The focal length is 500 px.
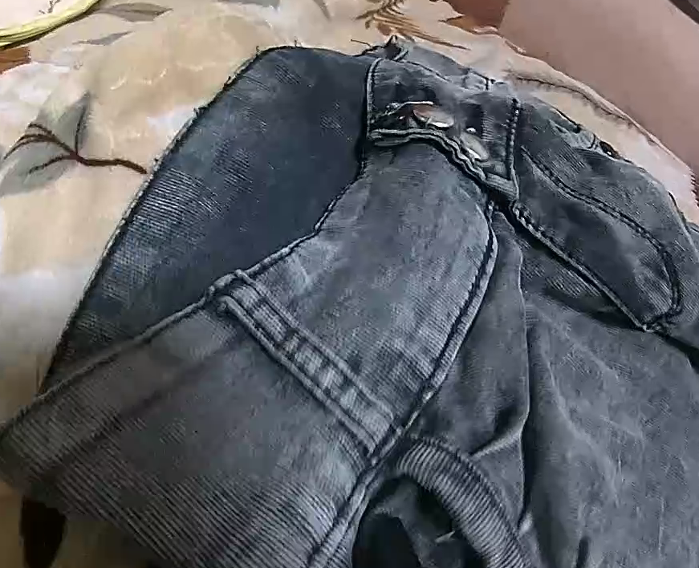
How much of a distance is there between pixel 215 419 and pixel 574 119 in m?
0.372

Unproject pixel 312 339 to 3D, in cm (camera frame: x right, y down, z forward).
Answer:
(-0.9, 1.4, 12.5)

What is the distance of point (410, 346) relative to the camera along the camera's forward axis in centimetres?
13.2

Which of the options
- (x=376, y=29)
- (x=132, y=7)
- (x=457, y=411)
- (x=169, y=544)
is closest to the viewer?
(x=169, y=544)

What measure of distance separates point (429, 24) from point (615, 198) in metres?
0.291

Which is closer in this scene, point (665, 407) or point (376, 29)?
point (665, 407)

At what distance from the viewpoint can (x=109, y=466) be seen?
0.089 m

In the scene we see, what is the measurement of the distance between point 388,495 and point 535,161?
0.498 feet

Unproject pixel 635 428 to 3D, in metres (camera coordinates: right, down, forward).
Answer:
(0.117, 0.049, 0.168)

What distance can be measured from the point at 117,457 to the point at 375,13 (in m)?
0.384

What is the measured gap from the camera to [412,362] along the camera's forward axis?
12.9 cm

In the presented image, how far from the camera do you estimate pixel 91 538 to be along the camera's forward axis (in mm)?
90

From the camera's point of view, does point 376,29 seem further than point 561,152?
Yes

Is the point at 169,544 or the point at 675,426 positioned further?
the point at 675,426

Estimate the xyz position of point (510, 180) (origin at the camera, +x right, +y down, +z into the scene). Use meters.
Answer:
(0.064, -0.043, 0.186)

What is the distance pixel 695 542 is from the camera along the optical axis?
0.147m

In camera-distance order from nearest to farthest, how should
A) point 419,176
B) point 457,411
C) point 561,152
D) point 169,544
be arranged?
point 169,544 → point 457,411 → point 419,176 → point 561,152

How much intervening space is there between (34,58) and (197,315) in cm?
21.4

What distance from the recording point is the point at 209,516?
0.086m

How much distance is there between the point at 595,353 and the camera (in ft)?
0.595

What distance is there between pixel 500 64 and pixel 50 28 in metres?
0.327

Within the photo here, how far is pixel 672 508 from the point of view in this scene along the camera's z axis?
152 millimetres

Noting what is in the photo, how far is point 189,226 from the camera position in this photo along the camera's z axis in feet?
0.454
